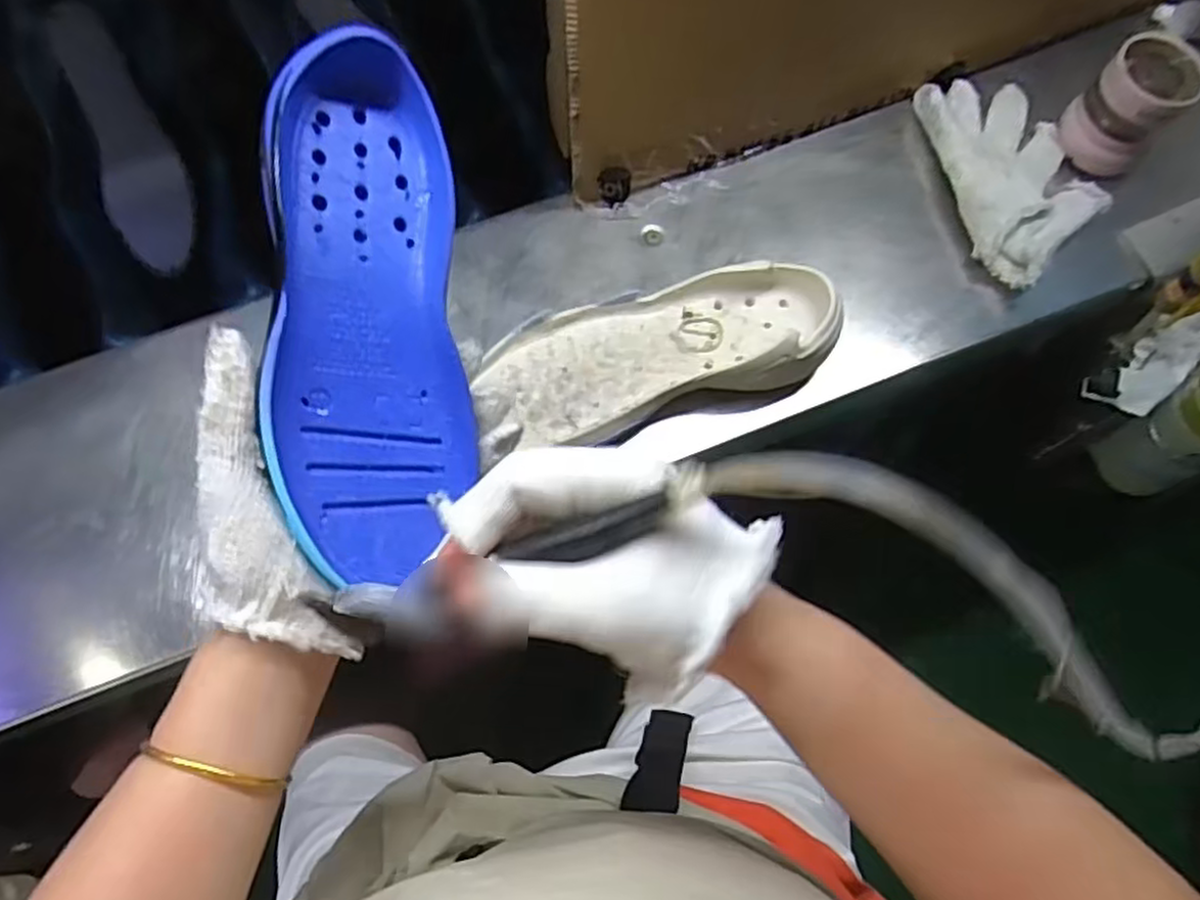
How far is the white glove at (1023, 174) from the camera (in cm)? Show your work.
Edges: (920, 87), (1054, 254)
Real size ≈ 16.5 cm
Size in the image = √((1054 - 920)² + (254 - 87)²) = 214 px
Focal length ≈ 750 px
Depth = focal length × real size / size in the image = 750 × 16.5 / 214 = 57.8 cm
